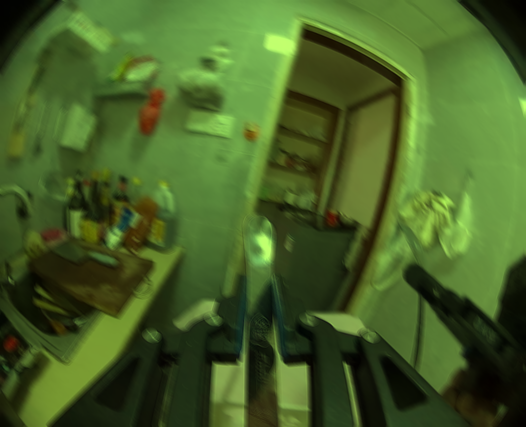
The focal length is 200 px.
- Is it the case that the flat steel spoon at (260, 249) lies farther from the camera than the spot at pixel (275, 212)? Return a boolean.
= False
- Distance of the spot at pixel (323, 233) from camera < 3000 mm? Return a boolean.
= True
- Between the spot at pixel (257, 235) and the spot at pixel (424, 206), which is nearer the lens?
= spot at pixel (257, 235)
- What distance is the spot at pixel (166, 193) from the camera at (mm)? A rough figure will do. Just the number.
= 662
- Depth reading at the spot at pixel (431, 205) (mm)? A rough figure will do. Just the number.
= 656
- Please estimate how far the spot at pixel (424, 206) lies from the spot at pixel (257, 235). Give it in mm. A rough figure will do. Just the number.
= 939
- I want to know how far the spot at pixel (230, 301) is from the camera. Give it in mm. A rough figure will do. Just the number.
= 93
